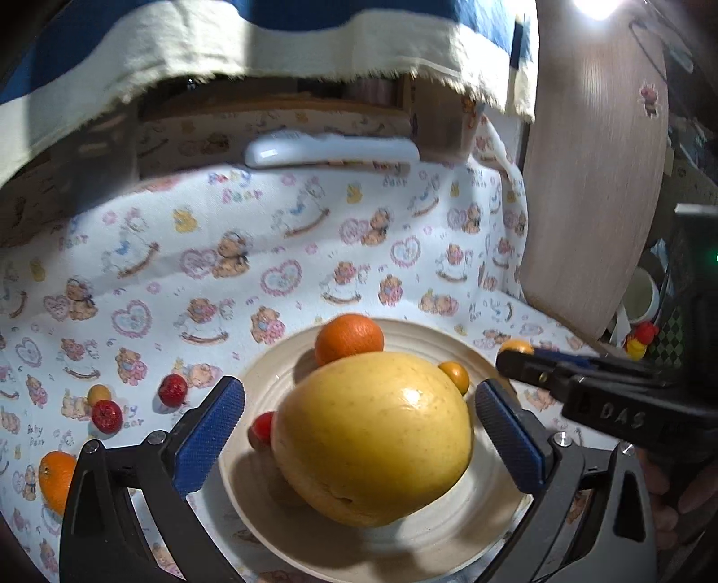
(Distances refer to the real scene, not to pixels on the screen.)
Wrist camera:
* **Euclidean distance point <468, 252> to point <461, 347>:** 5.4 inches
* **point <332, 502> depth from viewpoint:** 3.3 inches
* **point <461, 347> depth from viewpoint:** 8.2 inches
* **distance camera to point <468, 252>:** 11.8 inches
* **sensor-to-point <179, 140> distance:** 7.9 inches
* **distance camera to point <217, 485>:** 4.9 inches
